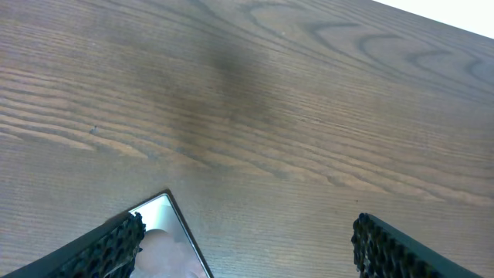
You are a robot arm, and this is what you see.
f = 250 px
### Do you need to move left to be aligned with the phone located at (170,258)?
Yep

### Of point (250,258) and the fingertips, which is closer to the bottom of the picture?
Point (250,258)

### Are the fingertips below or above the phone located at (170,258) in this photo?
Above

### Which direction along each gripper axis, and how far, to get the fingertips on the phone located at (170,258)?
Left by 0.089 m; down by 0.175 m; forward by 0.124 m

